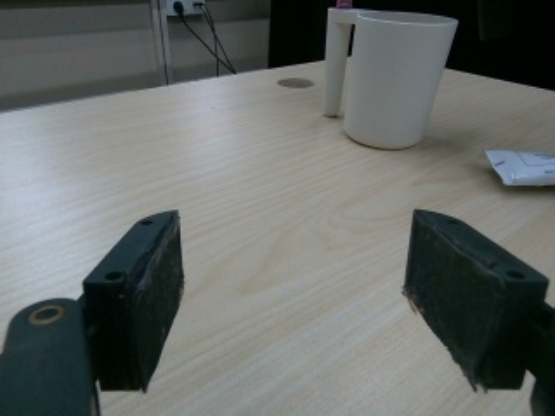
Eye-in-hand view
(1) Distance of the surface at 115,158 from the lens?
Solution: Approx. 11 inches.
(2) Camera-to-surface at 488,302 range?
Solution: Approx. 3 inches.
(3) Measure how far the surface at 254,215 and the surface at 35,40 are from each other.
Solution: Approx. 57 inches.
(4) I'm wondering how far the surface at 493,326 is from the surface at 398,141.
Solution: Approx. 10 inches.
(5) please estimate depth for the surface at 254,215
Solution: Approx. 9 inches.
